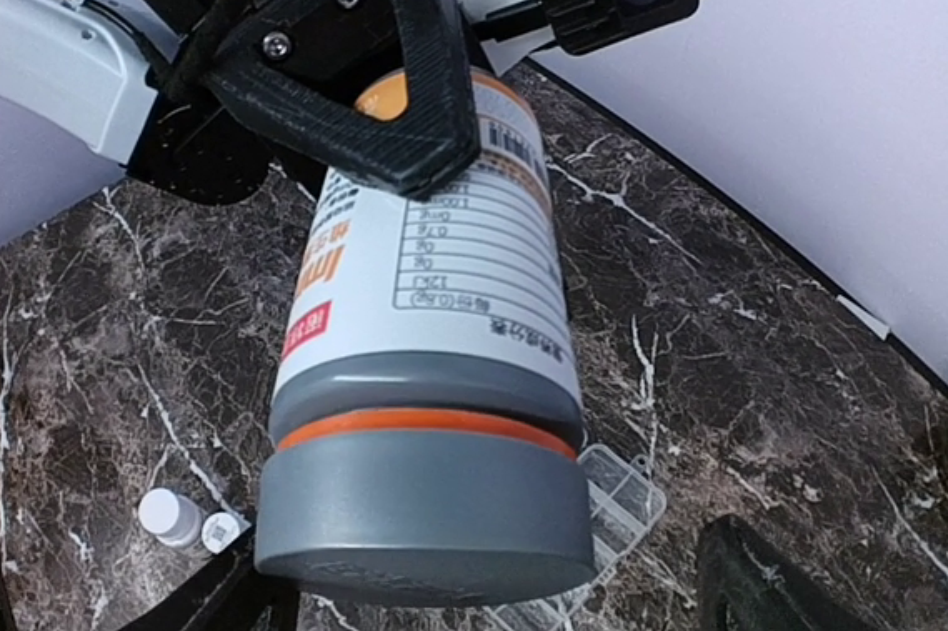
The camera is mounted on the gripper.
How far laterally do the gripper fingers have to travel to be aligned with the bottle located at [424, 481]? [metres] Roughly is fine.

0.01 metres to the left.

Robot, how far up or down in your own frame do you need to shift to line up with the bottle located at [424, 481]? [metres] Roughly is fine.

0.03 metres up.

please estimate depth for the bottle located at [424, 481]
[metres] Roughly is fine.

0.07 metres.

